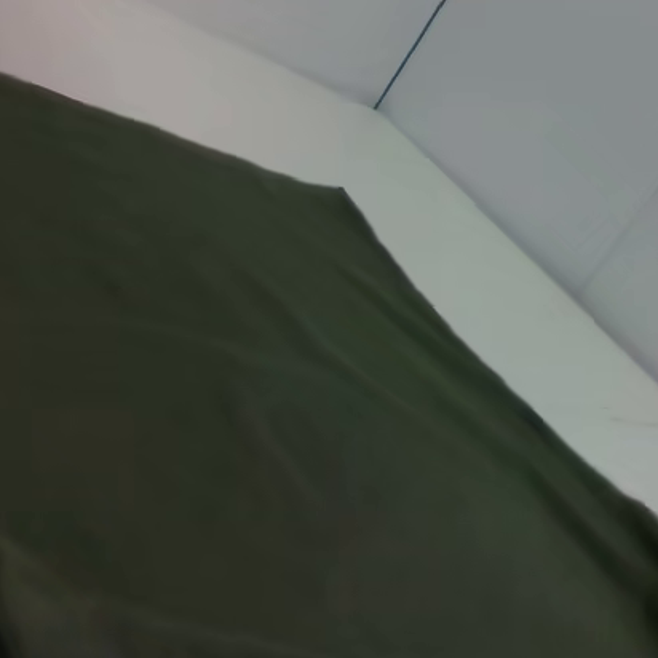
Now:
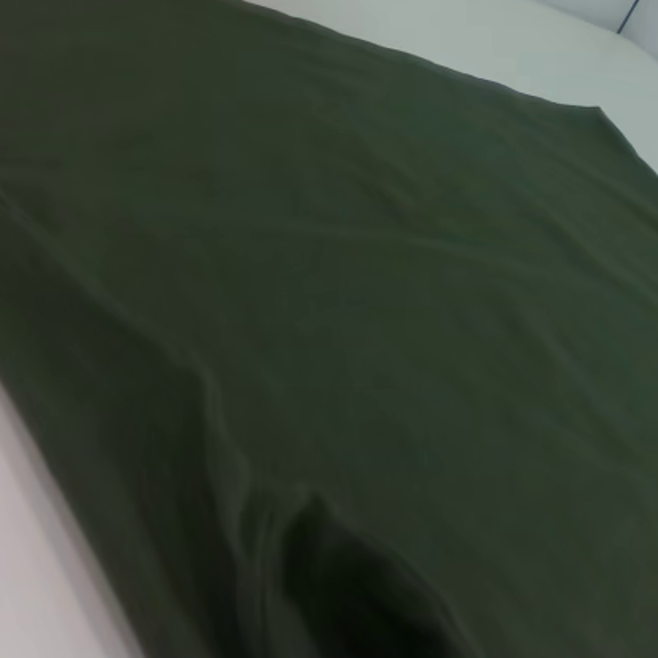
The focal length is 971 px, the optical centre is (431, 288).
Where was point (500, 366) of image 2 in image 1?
[205, 459]
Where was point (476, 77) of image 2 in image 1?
[222, 152]
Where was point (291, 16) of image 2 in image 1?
[26, 81]
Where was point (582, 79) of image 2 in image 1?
[332, 156]
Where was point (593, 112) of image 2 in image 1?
[337, 193]
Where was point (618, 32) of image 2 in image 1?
[375, 108]
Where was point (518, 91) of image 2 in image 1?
[264, 169]
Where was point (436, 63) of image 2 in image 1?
[182, 135]
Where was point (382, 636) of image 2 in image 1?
out of view
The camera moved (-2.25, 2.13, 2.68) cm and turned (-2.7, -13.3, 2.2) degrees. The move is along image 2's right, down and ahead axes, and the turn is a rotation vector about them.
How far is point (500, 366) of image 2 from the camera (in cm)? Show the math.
Match in image 1: (205, 459)
Lens distortion: small
With the camera's turn undone = (205, 459) rotated by (2.7, 13.3, -2.2) degrees = (441, 412)
Disparity in x = 441 - 500 = -59 px
Pixels from centre = 441 - 431 = 10 px
Depth = (focal length × move right - pixels from centre × move ahead) / disparity = (971 × (-2.25) - 10 × 2.68) / (-59) = (-2184.75 - 26.8) / (-59) = -2211.55 / (-59) = 37.5 cm
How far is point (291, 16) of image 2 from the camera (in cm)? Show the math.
Match in image 1: (26, 81)
Lens distortion: small
With the camera's turn undone = (26, 81) rotated by (2.7, 13.3, -2.2) degrees = (261, 59)
Disparity in y = 59 - 16 = 43 px
Pixels from centre = 59 - 288 = -229 px
Depth = (focal length × move down - pixels from centre × move ahead) / disparity = (971 × 2.13 - (-229) × 2.68) / 43 = (2068.23 - (-613.72)) / 43 = 2681.95 / 43 = 62.4 cm
